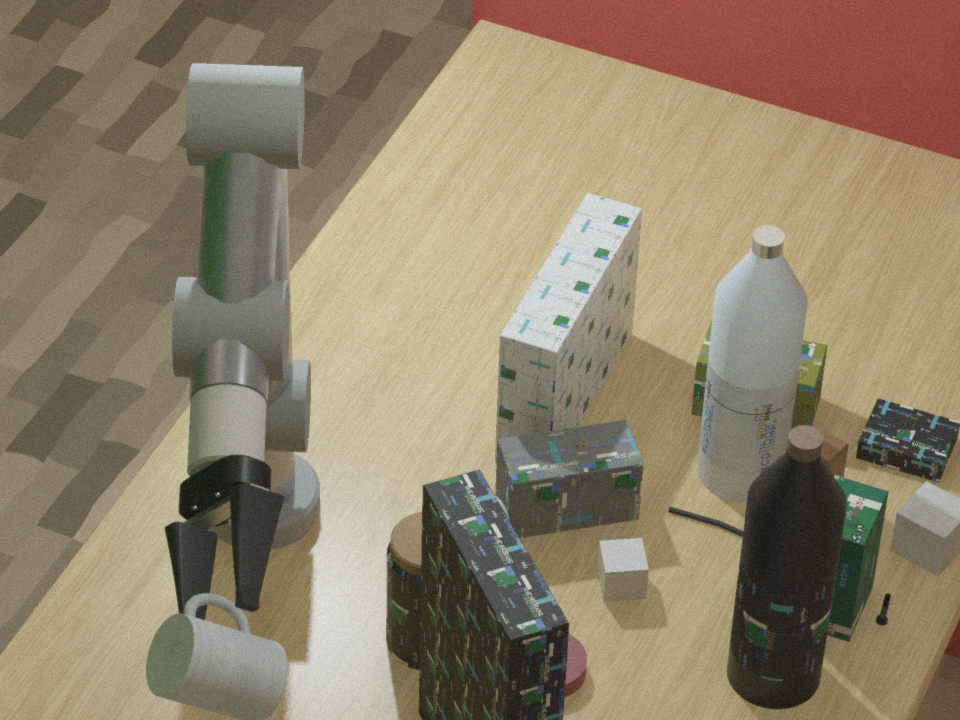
From where the picture was taken, the point at (x=760, y=382) is about 9.7 feet away.
The estimated depth of the block at (x=622, y=569) from the camera is 9.6 feet.
In this image, the depth of the box at (x=484, y=613) is roughly 8.4 feet.
The depth of the cube at (x=928, y=529) is 9.7 feet.
In camera coordinates, the point at (x=778, y=297) has a depth of 9.5 feet.
The direct distance between the block at (x=622, y=569) and the cube at (x=928, y=529) works out to 1.0 feet.
From the point at (x=597, y=515) to the box at (x=484, y=613) it is 1.5 feet.
In this image, the depth of the point at (x=843, y=26) is roughly 11.2 feet.
